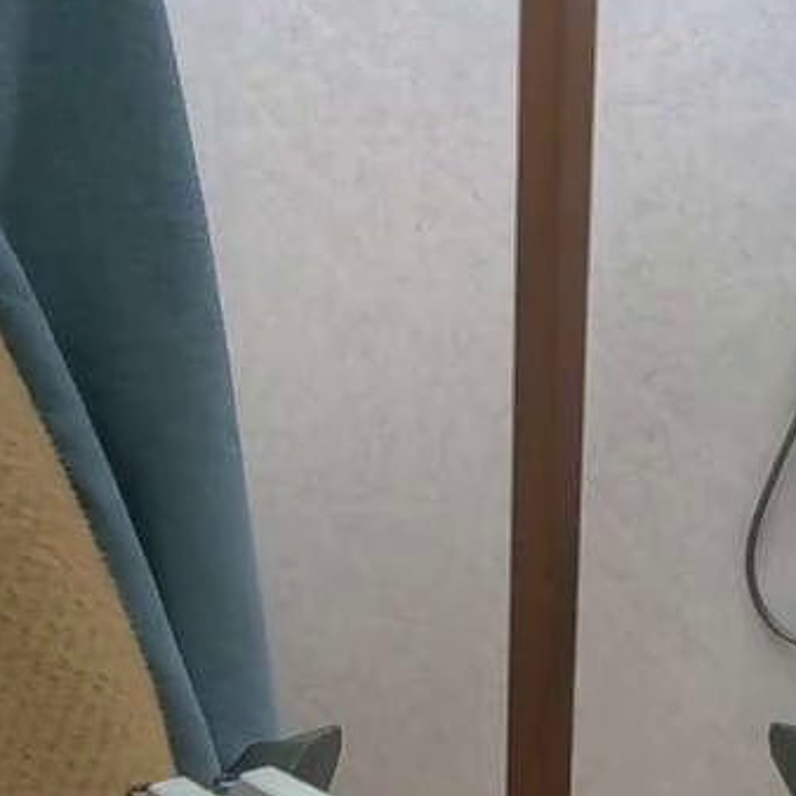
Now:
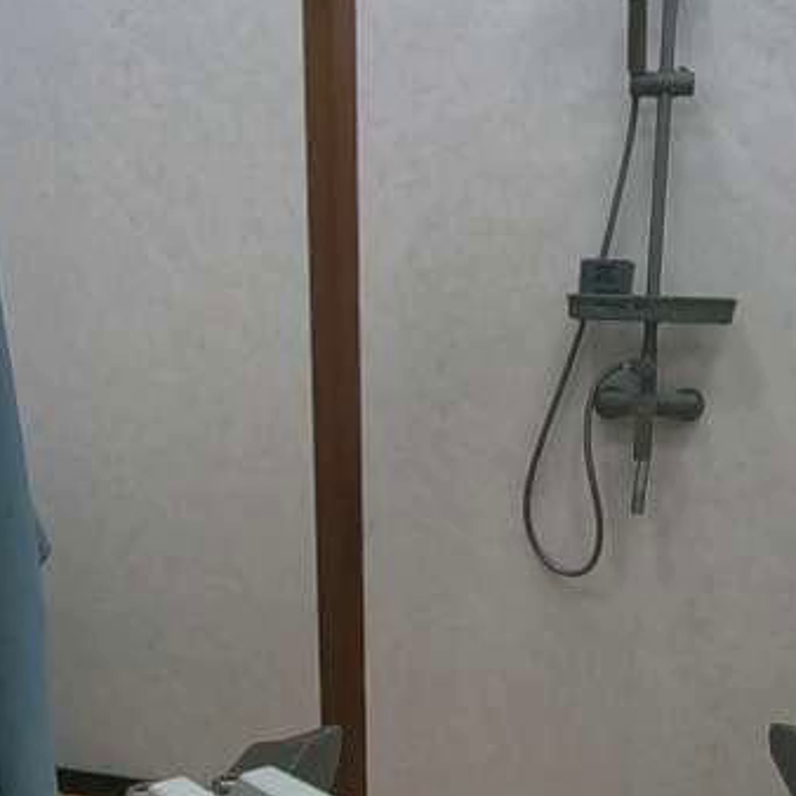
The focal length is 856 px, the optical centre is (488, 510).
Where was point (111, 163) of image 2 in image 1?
[272, 143]
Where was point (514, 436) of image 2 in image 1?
[736, 467]
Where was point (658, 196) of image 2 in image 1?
out of view
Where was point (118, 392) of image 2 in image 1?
[270, 401]
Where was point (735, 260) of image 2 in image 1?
out of view
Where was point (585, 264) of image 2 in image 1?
out of view
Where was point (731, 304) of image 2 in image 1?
out of view
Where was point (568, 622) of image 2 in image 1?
[795, 700]
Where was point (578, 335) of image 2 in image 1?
out of view
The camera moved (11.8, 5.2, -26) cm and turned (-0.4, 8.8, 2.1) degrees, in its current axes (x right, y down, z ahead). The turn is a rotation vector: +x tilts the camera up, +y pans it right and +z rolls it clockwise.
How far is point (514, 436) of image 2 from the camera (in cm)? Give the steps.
In image 1: (736, 467)
Lens distortion: small
Without the rotation = (736, 467) rotated by (0.4, -8.8, -2.1) degrees = (597, 456)
Disparity in x = 597 - 514 = 83 px
Pixels from centre = 597 - 488 = 109 px
Depth = (focal length * move right - pixels from centre * move ahead) / disparity = (856 * 11.8 - 109 * (-26)) / 83 = (10100.8 - (-2834)) / 83 = 12934.8 / 83 = 155.8 cm
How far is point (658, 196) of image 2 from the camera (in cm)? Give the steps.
In image 1: out of view, so can't triangulate
Depth ~ 134.8 cm
